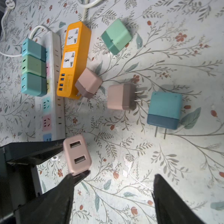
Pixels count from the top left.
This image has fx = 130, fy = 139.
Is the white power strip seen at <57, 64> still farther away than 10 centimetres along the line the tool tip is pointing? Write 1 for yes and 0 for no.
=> 1
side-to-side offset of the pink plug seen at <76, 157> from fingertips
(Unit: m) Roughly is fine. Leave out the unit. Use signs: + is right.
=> -0.05
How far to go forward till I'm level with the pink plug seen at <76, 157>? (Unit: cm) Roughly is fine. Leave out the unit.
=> 5
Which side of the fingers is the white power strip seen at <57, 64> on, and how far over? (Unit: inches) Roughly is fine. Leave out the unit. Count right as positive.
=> -6
